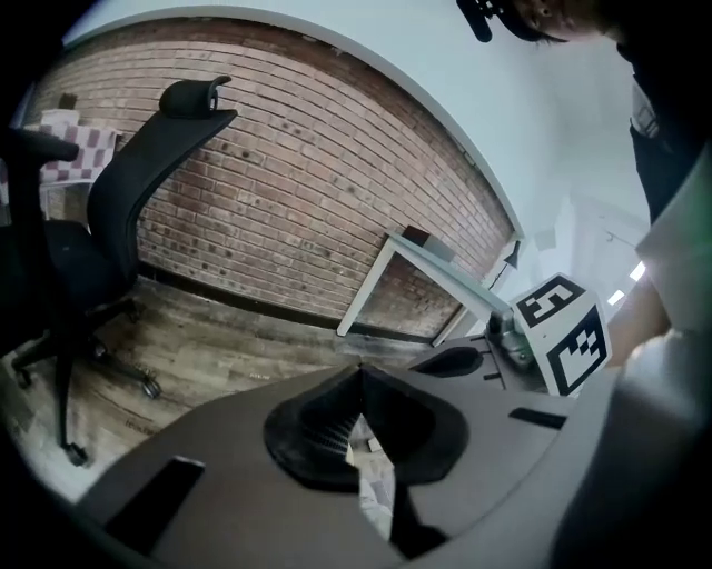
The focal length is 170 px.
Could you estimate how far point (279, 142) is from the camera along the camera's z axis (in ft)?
1.84

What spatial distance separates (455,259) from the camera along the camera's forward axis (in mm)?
1182

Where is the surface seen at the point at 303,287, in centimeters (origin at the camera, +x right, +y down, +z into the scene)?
(-31.2, 2.6, 93.4)

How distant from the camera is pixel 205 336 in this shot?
607 millimetres

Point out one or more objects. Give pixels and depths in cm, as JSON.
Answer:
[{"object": "white bench leg", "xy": [366, 289], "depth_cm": 101.9}, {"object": "brick wall", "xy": [300, 189], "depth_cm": 68.9}]

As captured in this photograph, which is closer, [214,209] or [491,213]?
[214,209]

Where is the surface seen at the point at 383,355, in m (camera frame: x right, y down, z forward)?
(0.185, 0.528, 1.161)

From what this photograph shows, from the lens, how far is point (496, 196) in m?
1.00

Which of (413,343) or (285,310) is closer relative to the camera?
(285,310)

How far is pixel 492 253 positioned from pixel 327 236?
1465mm

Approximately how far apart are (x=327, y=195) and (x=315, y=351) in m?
0.83

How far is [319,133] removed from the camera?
0.59m

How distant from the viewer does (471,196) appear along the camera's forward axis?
946 mm

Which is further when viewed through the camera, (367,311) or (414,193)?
(367,311)

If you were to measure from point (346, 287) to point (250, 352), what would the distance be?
2.066ft

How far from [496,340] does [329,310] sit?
1.00 metres

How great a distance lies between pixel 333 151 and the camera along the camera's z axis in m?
0.64

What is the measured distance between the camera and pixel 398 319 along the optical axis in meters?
1.31
